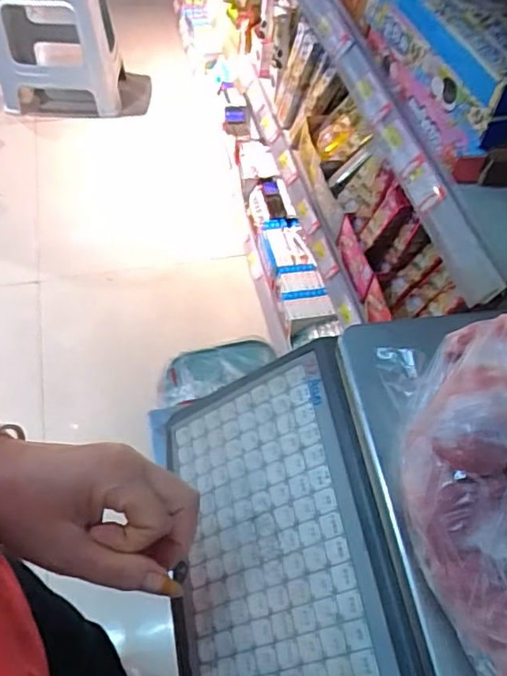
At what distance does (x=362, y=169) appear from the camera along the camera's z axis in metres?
1.085

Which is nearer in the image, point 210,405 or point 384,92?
point 210,405

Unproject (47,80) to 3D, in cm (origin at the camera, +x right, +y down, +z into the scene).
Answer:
(-72.4, -90.4, 207.9)

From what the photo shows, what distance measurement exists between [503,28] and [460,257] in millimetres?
281

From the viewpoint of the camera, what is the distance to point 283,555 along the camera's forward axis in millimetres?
389

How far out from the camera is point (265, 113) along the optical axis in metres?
1.415

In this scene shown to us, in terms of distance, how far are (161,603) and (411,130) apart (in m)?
0.922

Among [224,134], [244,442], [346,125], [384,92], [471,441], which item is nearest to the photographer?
[471,441]

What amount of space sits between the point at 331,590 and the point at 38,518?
184mm

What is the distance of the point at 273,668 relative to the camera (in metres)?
0.361

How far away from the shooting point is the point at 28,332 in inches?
67.86

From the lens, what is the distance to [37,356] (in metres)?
1.731

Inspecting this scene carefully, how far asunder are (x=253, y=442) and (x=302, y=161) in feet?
3.007

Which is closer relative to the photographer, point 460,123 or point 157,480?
point 157,480

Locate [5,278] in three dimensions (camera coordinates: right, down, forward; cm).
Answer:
(-72.2, -17.2, 169.1)

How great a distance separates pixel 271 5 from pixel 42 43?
1.280 m

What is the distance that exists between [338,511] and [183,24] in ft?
7.293

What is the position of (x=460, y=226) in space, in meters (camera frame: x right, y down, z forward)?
(0.221, -0.118, 0.617)

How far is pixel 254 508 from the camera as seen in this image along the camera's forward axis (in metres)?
0.419

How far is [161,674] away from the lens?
3.439ft

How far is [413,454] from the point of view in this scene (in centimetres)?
35.3

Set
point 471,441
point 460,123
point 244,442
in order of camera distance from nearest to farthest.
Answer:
point 471,441 < point 244,442 < point 460,123

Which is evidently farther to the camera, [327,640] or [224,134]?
[224,134]
